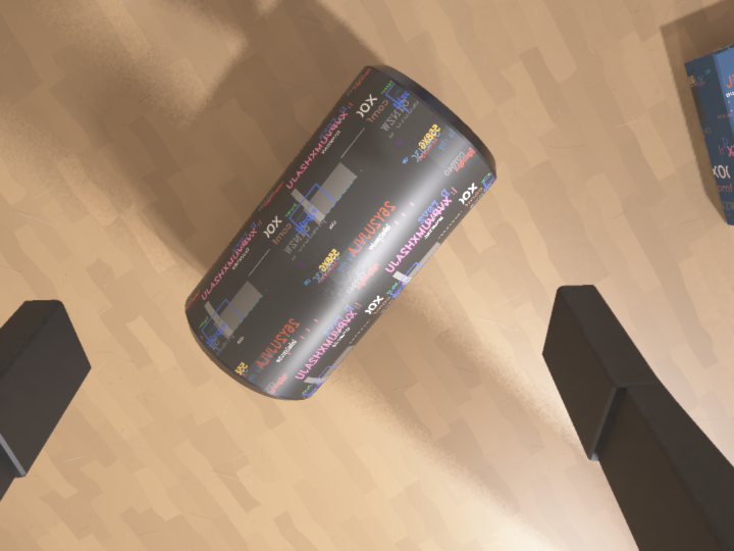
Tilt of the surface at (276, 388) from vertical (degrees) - 62°
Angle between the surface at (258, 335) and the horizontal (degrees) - 5°
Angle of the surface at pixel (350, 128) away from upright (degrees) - 48°
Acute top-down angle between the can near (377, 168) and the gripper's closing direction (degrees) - 49°
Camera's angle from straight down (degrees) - 12°
